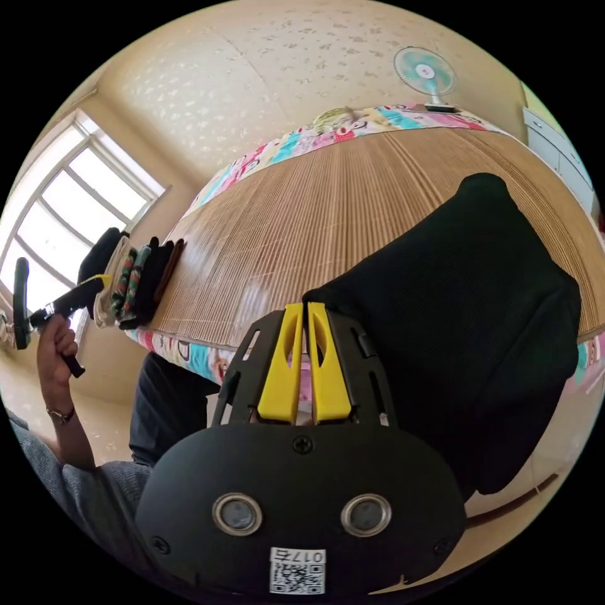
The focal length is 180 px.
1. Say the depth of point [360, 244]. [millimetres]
270 mm
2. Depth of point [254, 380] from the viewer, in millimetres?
69 mm
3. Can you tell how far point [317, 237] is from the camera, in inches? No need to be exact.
13 in
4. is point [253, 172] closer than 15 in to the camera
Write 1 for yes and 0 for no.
0
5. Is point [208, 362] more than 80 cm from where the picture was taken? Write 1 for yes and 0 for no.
0
